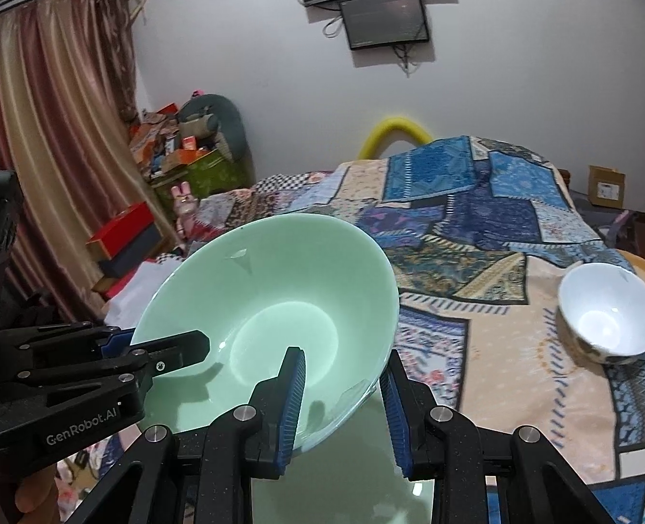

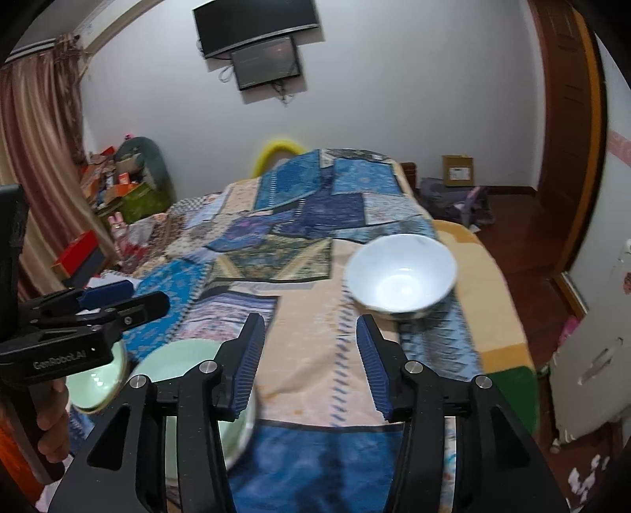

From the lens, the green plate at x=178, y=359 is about 27.5 cm away.
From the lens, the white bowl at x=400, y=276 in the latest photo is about 33.7 cm away.
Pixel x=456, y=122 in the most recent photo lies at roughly 124.4 cm from the camera.
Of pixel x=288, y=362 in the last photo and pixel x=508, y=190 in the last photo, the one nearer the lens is pixel x=288, y=362 in the last photo.
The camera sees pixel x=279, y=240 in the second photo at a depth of 52.0 cm.
